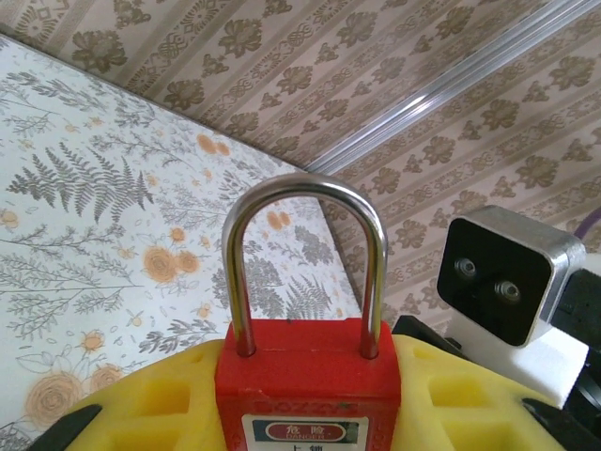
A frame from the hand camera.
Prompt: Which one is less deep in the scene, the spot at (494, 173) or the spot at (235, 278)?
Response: The spot at (235, 278).

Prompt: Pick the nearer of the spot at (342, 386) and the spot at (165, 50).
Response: The spot at (342, 386).

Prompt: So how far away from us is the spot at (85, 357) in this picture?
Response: Approx. 322 millimeters.

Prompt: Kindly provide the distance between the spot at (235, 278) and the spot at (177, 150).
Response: Approx. 532 millimeters.

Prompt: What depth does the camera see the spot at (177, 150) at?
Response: Approx. 557 millimeters.

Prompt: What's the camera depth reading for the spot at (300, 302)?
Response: Approx. 630 millimeters.

